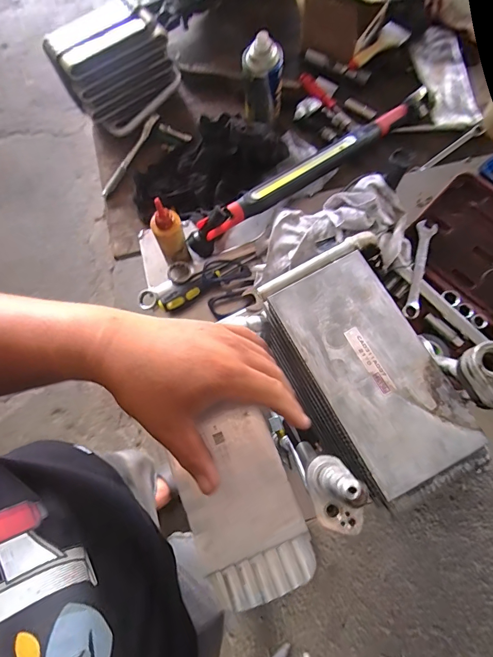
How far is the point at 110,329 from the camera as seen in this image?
0.276 meters

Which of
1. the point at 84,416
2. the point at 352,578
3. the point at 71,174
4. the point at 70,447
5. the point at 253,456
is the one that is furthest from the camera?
the point at 71,174

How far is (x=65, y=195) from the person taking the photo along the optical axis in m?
1.552

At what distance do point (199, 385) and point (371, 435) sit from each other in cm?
15.8

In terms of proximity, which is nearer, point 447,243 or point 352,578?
point 447,243

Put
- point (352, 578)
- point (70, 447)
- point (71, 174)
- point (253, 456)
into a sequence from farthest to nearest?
1. point (71, 174)
2. point (352, 578)
3. point (70, 447)
4. point (253, 456)

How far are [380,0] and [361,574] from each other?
1.458m

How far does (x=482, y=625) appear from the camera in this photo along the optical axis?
1.098 m

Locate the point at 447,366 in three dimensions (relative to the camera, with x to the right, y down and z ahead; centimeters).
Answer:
(17.9, 3.4, 33.9)

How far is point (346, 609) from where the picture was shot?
3.754 ft

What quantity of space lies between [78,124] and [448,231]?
1.594 m

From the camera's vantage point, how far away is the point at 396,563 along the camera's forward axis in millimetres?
1167

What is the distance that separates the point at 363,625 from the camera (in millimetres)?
1130

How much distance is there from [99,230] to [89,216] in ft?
0.210

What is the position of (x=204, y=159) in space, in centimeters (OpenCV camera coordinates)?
(-7.6, -30.6, 69.2)

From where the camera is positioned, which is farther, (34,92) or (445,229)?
(34,92)

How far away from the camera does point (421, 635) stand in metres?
1.109

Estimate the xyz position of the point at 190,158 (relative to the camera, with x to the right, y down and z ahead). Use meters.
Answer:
(-0.103, -0.310, 0.699)

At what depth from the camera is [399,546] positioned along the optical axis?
117.8cm

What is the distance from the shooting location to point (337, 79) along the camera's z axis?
30.03 inches

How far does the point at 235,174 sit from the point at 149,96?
26.2 cm

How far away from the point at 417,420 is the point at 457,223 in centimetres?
42.4

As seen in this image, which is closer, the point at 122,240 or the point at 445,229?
the point at 445,229
